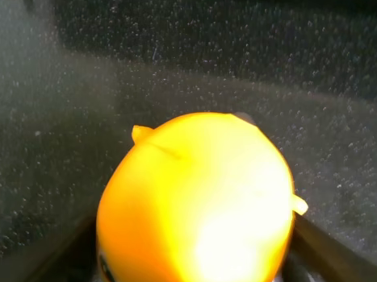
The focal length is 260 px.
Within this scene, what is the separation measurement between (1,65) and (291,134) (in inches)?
10.65

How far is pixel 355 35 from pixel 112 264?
27.5cm

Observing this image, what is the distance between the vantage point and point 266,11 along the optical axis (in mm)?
252

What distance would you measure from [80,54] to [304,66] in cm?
20.4

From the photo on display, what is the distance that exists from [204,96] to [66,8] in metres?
0.173

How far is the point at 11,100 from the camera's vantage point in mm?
226

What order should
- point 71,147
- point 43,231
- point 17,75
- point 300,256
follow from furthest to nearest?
point 17,75, point 71,147, point 43,231, point 300,256

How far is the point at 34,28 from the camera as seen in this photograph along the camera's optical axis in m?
0.251

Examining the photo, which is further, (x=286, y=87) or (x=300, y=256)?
(x=286, y=87)

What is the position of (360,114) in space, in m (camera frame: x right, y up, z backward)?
(0.139, 0.022, -0.219)

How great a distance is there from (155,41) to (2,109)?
0.497 feet

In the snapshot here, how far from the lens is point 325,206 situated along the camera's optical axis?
0.197 meters

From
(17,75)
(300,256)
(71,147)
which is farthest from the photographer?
(17,75)

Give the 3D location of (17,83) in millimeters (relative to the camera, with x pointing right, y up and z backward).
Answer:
(-159, 54, -232)

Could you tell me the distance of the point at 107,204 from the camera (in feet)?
0.250

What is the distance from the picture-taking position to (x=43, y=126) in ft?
0.714

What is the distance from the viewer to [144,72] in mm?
234

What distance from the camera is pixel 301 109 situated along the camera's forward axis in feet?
0.724

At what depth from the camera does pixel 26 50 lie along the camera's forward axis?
24.3cm

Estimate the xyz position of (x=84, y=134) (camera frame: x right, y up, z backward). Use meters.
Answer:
(-0.088, 0.006, -0.215)

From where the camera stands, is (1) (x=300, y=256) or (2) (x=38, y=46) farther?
(2) (x=38, y=46)
